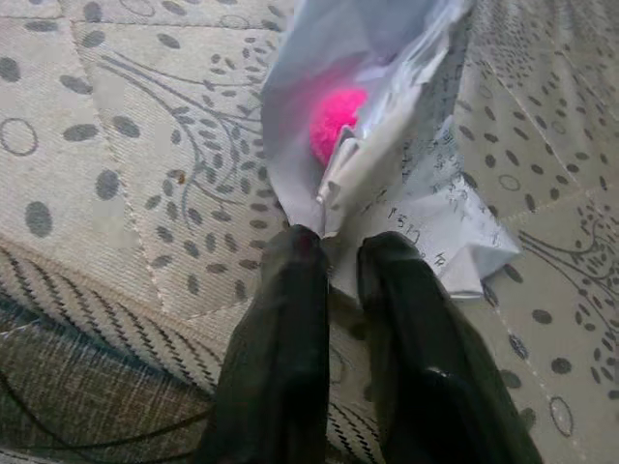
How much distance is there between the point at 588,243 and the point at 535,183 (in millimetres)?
31

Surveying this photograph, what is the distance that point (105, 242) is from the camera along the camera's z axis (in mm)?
88

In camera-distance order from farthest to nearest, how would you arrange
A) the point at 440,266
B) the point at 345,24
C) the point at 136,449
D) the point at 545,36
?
the point at 545,36 → the point at 440,266 → the point at 345,24 → the point at 136,449

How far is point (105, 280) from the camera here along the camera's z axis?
84mm

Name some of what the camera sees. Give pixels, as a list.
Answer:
- crumpled white plastic wrapper [387, 145]

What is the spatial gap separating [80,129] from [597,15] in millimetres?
382

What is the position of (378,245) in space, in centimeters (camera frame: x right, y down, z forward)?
(1.7, 0.4, 9.8)

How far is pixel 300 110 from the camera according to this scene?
118 millimetres

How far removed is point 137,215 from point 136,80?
0.044 meters

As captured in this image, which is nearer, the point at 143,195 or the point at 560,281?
the point at 143,195

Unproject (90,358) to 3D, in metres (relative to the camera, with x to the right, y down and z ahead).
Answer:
(-0.043, 0.025, 0.078)

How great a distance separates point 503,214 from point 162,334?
0.386 feet

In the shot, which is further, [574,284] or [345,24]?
[574,284]

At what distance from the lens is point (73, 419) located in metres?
0.079

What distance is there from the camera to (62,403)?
0.255ft

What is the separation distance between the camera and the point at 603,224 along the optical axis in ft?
0.545

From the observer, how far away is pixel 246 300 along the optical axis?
0.094 m

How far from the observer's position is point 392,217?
121mm
